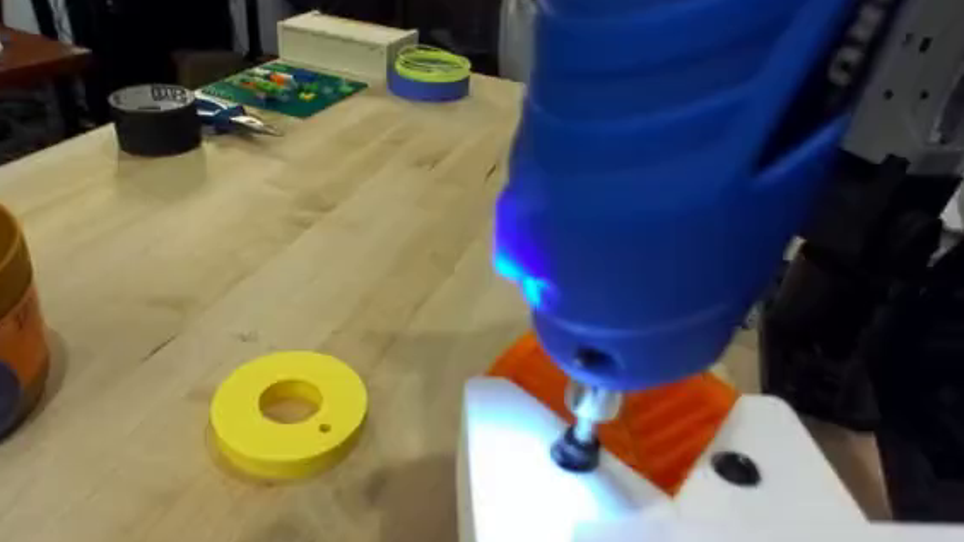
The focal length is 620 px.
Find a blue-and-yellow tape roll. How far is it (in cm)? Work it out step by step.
Position in the image: (428, 69)
Endpoints: (390, 70), (469, 77)
Size in pixels = √((469 - 390)² + (77 - 70)²) = 79 px
Real size ≈ 11.1 cm
Depth = focal length · real size / size in pixels = 620 · 11.1 / 79 = 87.1 cm
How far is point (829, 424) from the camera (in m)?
0.41
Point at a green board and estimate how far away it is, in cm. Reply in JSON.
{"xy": [279, 89], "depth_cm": 83.3}
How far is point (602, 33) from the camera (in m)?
0.10
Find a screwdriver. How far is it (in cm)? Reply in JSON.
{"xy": [664, 176], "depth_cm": 10.3}
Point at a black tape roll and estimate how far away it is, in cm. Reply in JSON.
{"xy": [156, 117], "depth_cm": 63.8}
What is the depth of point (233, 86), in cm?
82.9
